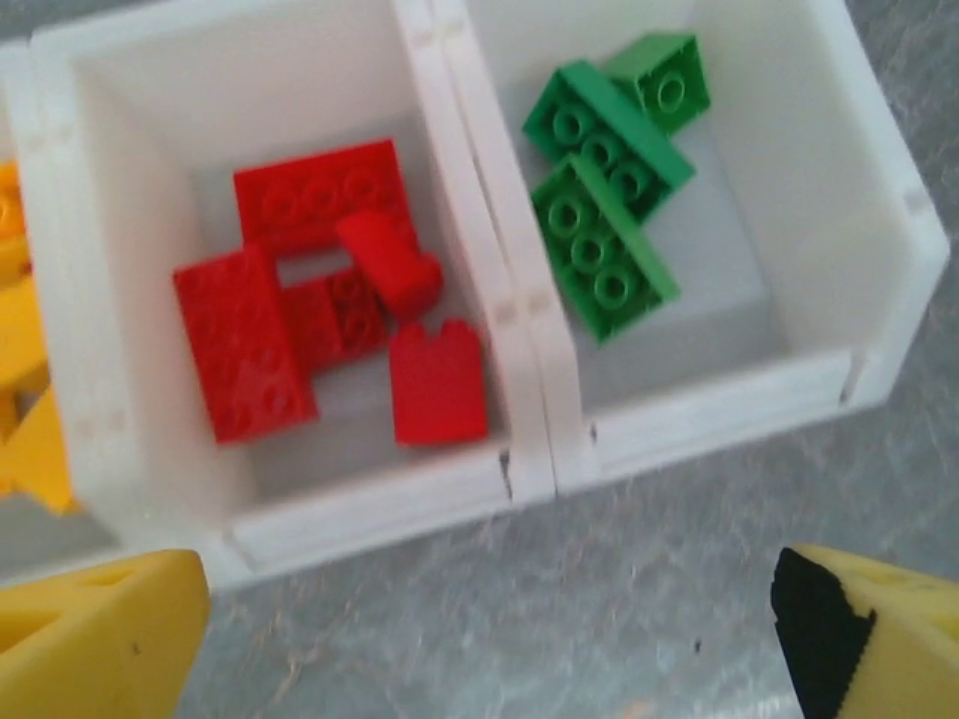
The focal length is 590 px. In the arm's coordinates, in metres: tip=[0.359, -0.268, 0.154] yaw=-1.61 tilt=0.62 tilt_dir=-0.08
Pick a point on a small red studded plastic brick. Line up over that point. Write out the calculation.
Small red studded plastic brick: pixel (255, 382)
Going straight down, the gripper lands at: (474, 518)
Offset right in the image ≈ -0.073 m
Offset up in the image ≈ 0.045 m
Image right, in the arm's axes = (cos(yaw), sin(yaw)) = (cos(-1.61), sin(-1.61)) = (-0.039, -0.999)
Image up, in the arm's axes = (-sin(yaw), cos(yaw)) = (0.999, -0.039)
Move = offset right × image right + offset up × image up = -0.073 × (-0.039, -0.999) + 0.045 × (0.999, -0.039) = (0.048, 0.071) m
Goal = tip + move = (0.359, -0.268) + (0.048, 0.071) = (0.407, -0.197) m
Length of the move = √(0.048² + 0.071²) = 0.086 m
Lined up to begin with (within 0.02 m)? 0.086 ≥ 0.02, so no
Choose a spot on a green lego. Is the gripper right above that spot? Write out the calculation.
Green lego: pixel (610, 273)
Going straight down, the gripper lands at: (474, 518)
Offset right in the image ≈ 0.050 m
Offset up in the image ≈ 0.085 m
Image right, in the arm's axes = (cos(yaw), sin(yaw)) = (cos(-1.61), sin(-1.61)) = (-0.039, -0.999)
Image up, in the arm's axes = (-sin(yaw), cos(yaw)) = (0.999, -0.039)
Move = offset right × image right + offset up × image up = 0.050 × (-0.039, -0.999) + 0.085 × (0.999, -0.039) = (0.083, -0.053) m
Goal = tip + move = (0.359, -0.268) + (0.083, -0.053) = (0.442, -0.321) m
Length of the move = √(0.083² + (-0.053)²) = 0.098 m
Lined up (within 0.02 m)? 0.098 ≥ 0.02, so no
